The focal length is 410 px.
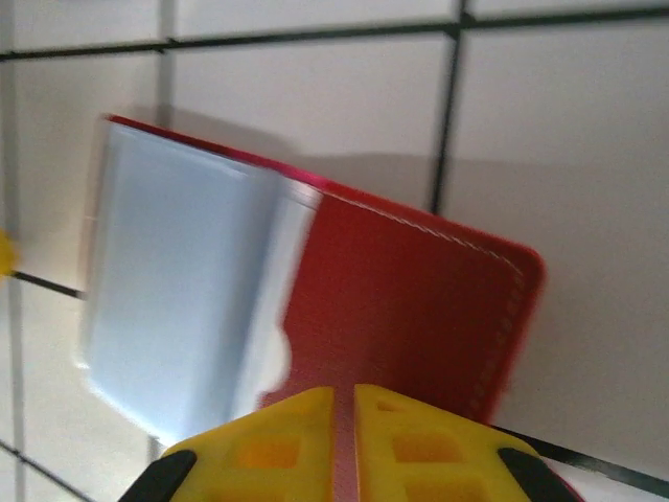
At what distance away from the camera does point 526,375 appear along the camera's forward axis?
10.1 centimetres

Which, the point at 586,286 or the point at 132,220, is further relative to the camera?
the point at 132,220

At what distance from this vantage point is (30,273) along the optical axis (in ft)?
0.636

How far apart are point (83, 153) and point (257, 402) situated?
123mm

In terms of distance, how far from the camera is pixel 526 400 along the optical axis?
0.102m

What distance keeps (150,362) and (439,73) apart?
0.419 feet

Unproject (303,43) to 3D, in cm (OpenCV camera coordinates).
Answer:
(-0.9, -6.1, 11.8)

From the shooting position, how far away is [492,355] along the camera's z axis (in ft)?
0.306

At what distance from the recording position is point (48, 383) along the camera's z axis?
19.8 cm

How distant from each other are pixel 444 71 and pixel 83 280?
6.48 inches

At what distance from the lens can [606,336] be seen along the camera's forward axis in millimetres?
92

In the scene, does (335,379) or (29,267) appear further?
(29,267)

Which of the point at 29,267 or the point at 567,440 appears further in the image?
the point at 29,267

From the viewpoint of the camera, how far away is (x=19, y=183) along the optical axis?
190mm

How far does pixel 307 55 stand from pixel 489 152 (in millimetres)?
58

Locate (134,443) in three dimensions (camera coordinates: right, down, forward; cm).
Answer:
(-8.5, 8.0, 17.3)

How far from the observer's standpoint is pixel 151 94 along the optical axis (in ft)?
0.480
